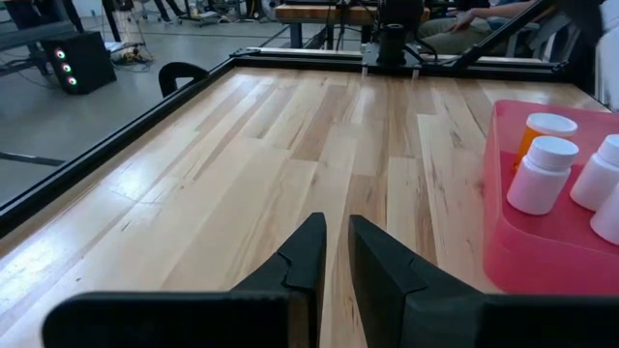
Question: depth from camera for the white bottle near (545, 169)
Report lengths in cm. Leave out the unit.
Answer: 28.8

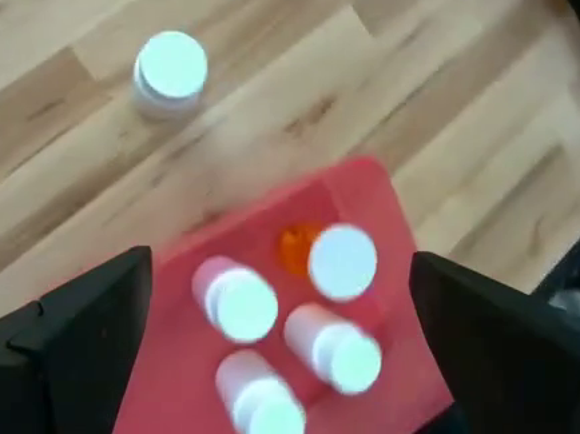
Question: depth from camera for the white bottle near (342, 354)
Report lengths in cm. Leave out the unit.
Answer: 26.5

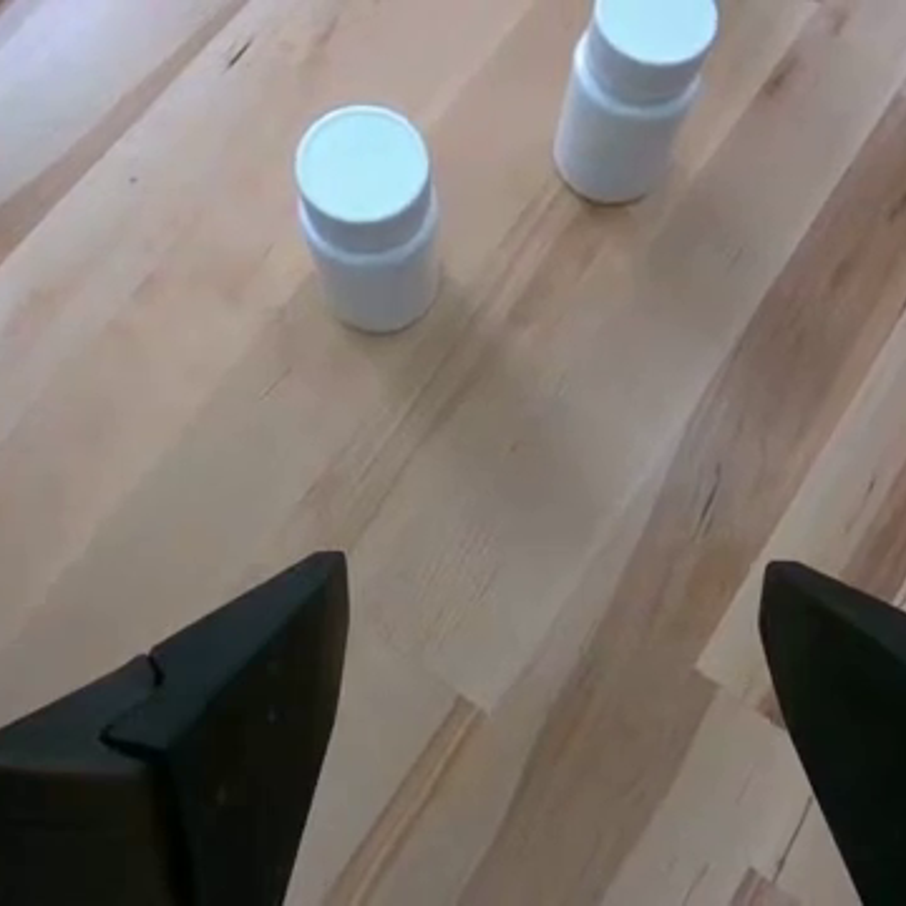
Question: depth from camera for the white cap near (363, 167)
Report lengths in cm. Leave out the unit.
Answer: 21.3

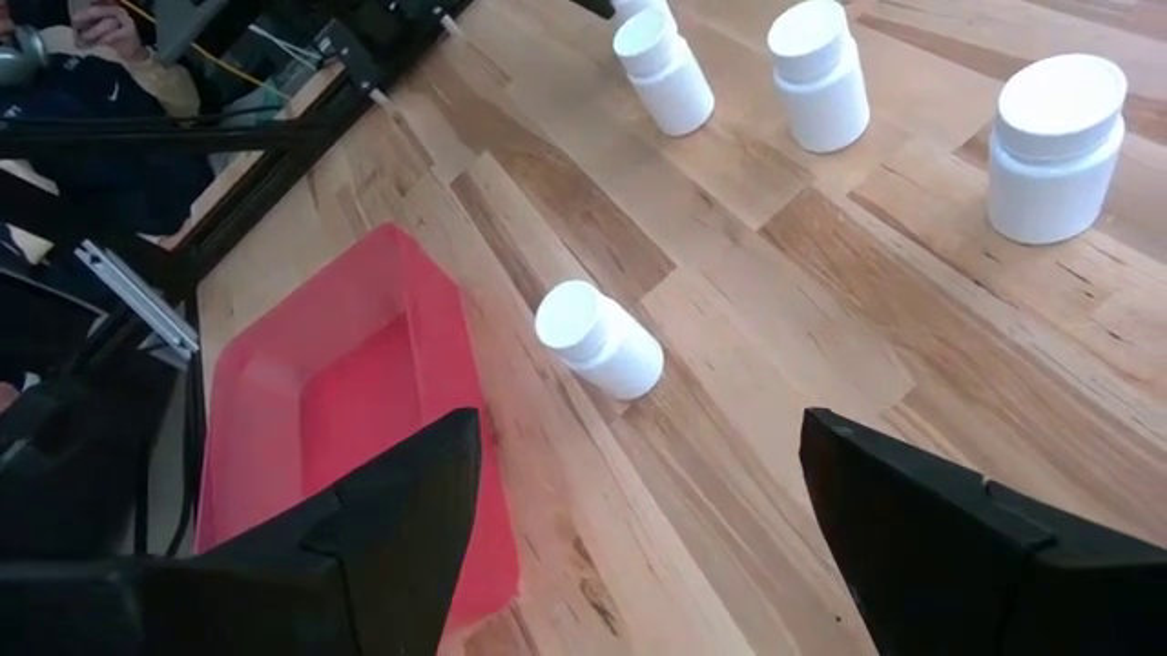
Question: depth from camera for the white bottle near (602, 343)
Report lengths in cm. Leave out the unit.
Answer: 27.8

